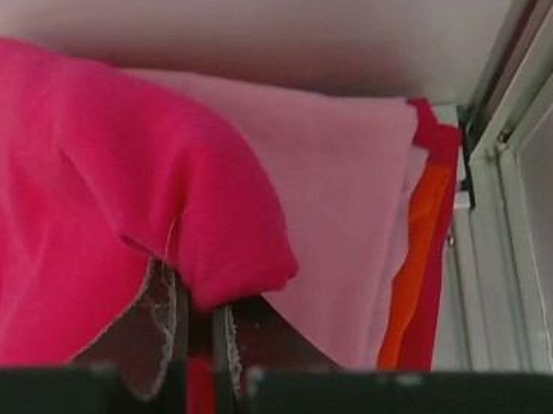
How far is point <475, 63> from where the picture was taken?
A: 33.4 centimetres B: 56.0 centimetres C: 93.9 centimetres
A
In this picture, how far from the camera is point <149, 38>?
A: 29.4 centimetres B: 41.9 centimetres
A
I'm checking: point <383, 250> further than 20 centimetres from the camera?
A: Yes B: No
A
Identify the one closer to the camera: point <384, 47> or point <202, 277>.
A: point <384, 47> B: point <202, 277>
B
